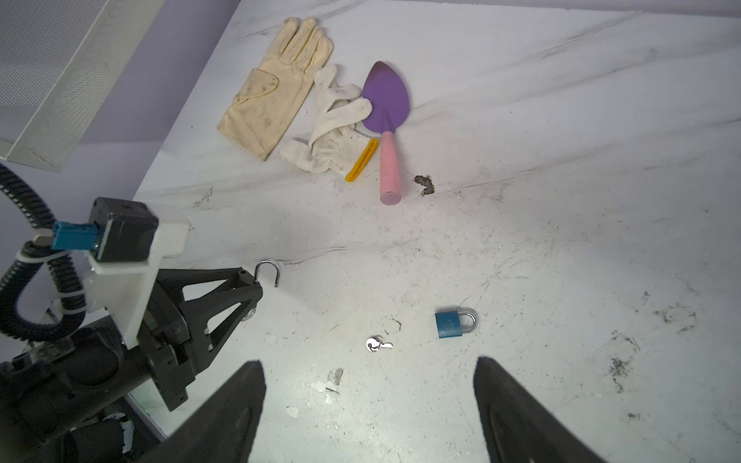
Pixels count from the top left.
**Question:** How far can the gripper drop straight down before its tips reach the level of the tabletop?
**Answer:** 22.0 centimetres

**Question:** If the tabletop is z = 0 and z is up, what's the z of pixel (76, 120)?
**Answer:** 14.8 centimetres

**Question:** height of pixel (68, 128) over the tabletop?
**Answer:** 15.1 centimetres

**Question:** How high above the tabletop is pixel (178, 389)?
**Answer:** 14.7 centimetres

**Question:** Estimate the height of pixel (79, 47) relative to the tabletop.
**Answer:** 18.5 centimetres

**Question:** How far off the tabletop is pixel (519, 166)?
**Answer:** 0.0 centimetres

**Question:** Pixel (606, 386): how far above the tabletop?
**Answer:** 0.0 centimetres

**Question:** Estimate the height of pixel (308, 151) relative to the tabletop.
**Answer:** 1.7 centimetres

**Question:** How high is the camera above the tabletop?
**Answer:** 32.0 centimetres

